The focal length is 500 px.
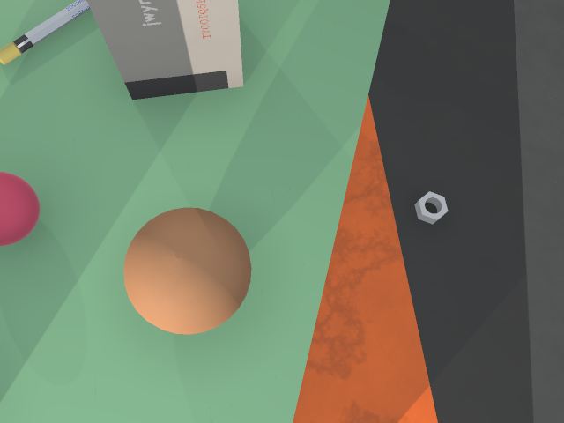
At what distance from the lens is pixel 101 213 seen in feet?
1.023

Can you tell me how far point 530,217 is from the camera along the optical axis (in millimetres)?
1322

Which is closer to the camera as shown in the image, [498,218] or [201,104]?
[201,104]

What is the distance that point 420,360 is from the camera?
561mm

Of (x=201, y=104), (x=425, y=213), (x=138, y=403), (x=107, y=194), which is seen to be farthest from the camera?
(x=425, y=213)

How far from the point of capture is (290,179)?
12.75 inches

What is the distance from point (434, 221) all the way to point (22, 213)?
46.2 centimetres

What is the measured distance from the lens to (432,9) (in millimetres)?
719

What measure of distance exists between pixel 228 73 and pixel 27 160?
0.140 meters

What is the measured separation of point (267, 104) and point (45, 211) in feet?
0.516

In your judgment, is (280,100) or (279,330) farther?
(280,100)

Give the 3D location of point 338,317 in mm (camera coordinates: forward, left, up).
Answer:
(573, -65, -121)

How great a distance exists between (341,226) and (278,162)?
0.969 feet

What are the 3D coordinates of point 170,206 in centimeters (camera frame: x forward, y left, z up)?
(31.5, 7.0, 0.3)

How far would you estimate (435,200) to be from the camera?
61.2cm

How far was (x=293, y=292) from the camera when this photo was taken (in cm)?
30.0

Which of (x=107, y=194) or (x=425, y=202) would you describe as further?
(x=425, y=202)

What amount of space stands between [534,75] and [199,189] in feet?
4.730

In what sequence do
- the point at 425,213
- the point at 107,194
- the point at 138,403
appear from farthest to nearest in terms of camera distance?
1. the point at 425,213
2. the point at 107,194
3. the point at 138,403

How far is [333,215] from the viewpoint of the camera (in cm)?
31.7

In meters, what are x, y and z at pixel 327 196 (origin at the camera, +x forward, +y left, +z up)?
(0.321, -0.029, 0.009)

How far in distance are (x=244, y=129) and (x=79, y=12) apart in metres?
0.146

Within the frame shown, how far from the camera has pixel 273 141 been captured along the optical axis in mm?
332
